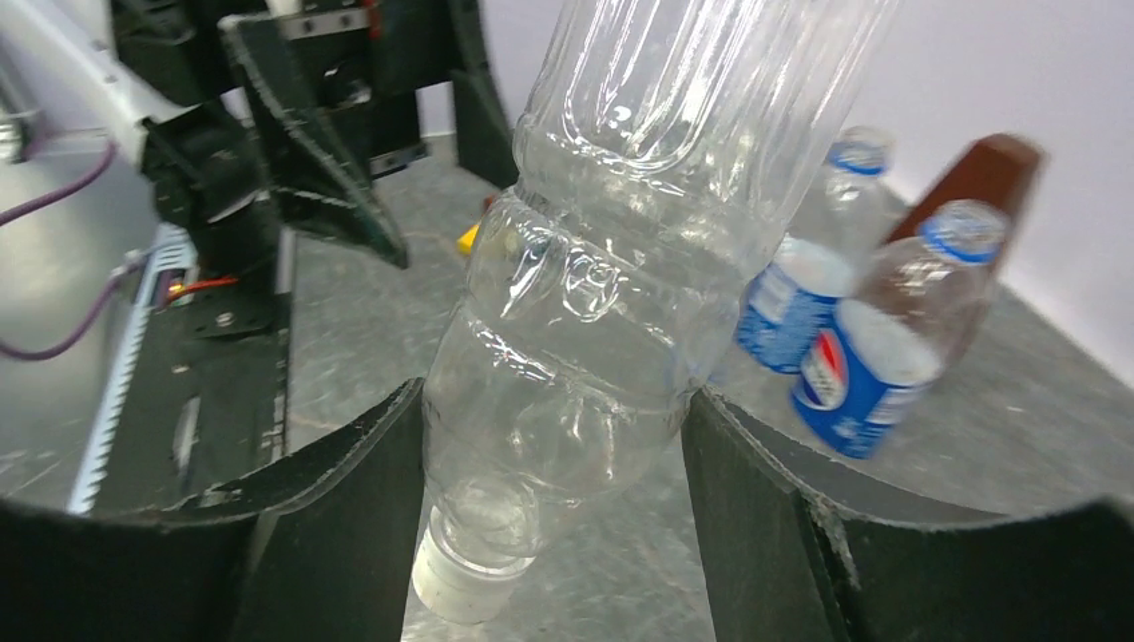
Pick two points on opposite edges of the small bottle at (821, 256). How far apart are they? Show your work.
Physical size ≈ 16.4 cm
Endpoints: (760, 362), (889, 140)
Size in the image = √((889 − 760)² + (362 − 140)²) = 257 px
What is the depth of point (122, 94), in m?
0.420
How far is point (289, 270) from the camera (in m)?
0.552
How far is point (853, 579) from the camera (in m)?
0.061
